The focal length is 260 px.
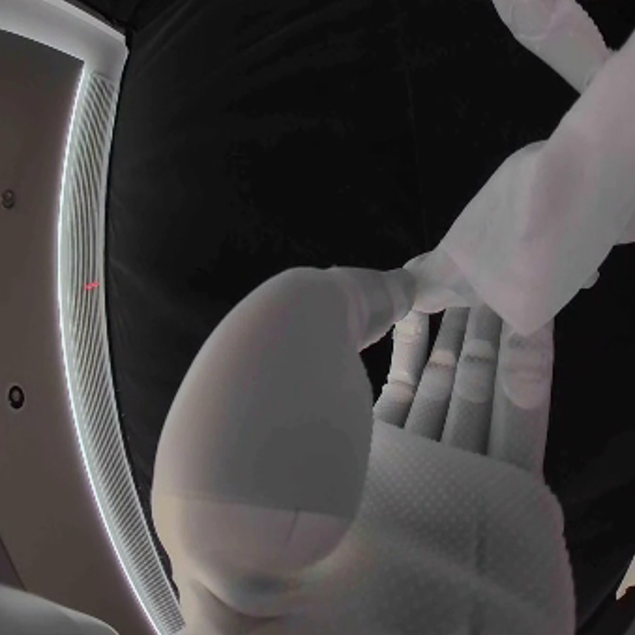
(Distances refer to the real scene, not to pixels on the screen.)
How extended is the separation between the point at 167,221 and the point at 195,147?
0.732 feet

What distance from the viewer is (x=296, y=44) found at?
506 millimetres

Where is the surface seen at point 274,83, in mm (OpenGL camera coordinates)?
(-120, 472, -548)

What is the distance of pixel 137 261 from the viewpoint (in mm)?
892

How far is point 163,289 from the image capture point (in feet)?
2.68

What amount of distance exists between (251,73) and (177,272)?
0.53m

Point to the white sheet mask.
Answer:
[585, 193]

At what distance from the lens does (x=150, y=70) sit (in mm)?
797

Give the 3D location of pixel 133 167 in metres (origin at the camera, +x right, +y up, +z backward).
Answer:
(-0.789, 0.493, -0.874)

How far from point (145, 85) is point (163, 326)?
2.829ft

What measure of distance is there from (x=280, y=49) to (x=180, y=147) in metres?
0.41

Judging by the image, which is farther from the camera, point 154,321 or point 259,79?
point 154,321

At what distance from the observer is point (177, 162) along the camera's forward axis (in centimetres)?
73.4

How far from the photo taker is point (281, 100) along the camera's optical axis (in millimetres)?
543

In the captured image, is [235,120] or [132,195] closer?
[235,120]

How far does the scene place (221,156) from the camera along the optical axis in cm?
64.1

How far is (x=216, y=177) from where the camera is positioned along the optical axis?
656 millimetres
